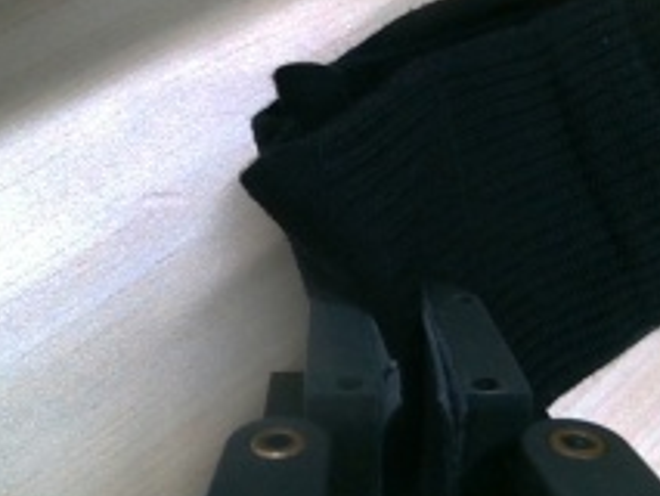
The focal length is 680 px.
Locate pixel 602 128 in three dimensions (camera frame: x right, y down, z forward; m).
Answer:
(0.048, -0.021, 0.119)

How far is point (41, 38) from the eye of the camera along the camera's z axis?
0.135 m

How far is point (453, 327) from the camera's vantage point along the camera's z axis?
0.090 metres

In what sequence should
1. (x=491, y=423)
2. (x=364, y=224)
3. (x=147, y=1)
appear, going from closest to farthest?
(x=491, y=423) → (x=364, y=224) → (x=147, y=1)

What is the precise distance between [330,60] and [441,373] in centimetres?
9.3

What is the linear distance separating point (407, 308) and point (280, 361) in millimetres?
48

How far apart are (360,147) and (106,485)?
8.1 cm

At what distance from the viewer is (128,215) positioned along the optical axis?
136 millimetres

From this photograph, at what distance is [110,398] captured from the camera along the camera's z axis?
0.129 meters

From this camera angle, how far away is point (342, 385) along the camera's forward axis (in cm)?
8.0

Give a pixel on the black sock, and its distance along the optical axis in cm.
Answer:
(584, 156), 11.9 cm

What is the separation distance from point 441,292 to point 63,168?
3.12 inches

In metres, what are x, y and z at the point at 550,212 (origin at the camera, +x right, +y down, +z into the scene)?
(0.037, -0.006, 0.113)

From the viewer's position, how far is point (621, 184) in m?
0.128

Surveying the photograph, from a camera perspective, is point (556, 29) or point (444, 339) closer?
point (444, 339)

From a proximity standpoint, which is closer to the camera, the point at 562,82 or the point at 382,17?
the point at 562,82

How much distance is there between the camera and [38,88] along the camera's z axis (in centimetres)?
13.3

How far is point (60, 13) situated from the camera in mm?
137
